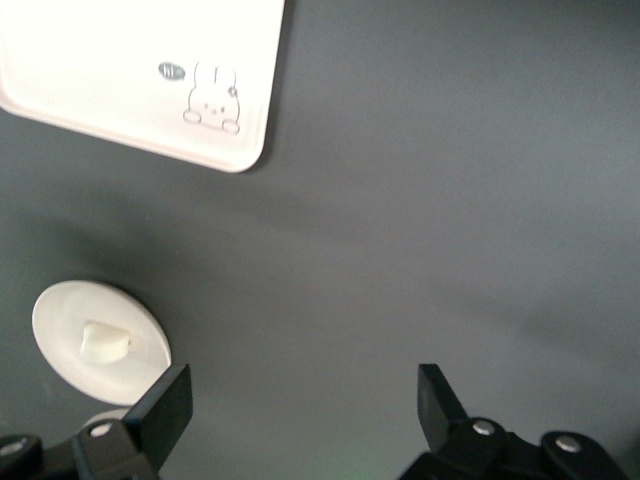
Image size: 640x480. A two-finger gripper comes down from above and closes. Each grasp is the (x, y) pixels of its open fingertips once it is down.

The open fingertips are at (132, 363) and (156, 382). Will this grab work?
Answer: Yes

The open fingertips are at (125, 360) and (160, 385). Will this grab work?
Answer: Yes

